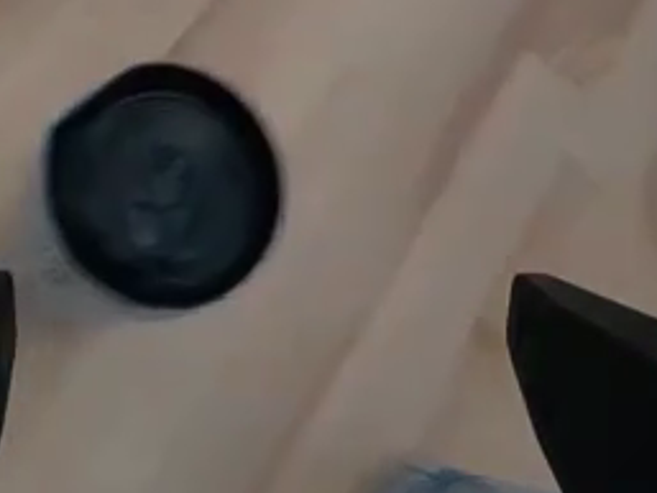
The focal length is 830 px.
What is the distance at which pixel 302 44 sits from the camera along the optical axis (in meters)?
0.378

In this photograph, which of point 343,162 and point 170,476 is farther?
point 343,162

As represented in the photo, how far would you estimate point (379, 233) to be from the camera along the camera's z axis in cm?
38.3

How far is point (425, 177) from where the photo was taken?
399 millimetres

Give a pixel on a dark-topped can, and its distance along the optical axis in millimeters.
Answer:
(159, 185), 179 millimeters

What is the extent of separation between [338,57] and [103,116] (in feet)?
0.744

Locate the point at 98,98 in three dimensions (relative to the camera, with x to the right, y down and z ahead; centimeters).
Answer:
(-5.0, -3.2, 17.3)

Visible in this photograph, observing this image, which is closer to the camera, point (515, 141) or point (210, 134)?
point (210, 134)

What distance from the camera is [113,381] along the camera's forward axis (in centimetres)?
32.1

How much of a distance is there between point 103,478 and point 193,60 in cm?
17.6

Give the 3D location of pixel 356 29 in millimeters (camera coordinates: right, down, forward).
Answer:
(12, -103, 392)

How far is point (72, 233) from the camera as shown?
16.8cm

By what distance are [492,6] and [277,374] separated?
220 mm

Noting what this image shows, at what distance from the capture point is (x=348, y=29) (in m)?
0.391

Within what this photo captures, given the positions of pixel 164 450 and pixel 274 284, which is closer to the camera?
pixel 164 450

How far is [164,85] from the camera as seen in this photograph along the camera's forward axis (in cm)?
18.1

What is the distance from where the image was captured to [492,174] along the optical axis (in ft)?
1.362
